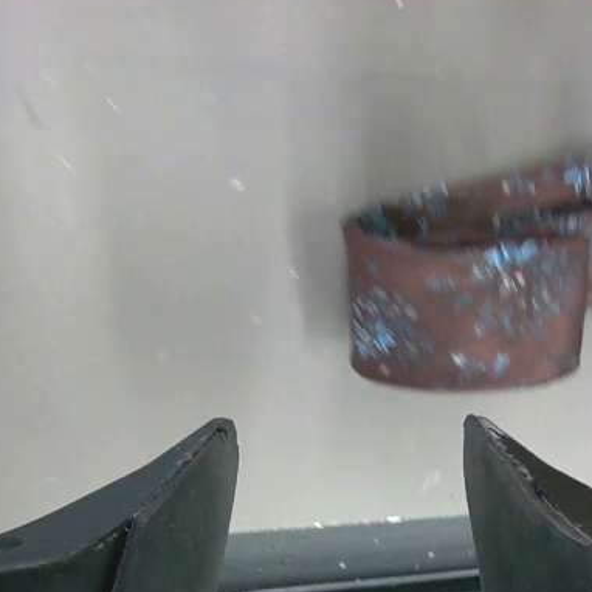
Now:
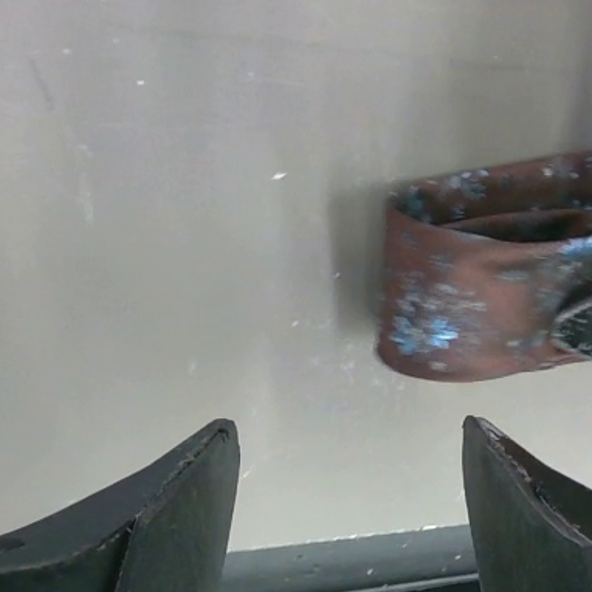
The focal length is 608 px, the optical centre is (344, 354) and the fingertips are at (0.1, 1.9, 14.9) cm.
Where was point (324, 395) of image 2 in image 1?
[293, 397]
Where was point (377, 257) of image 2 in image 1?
[341, 269]
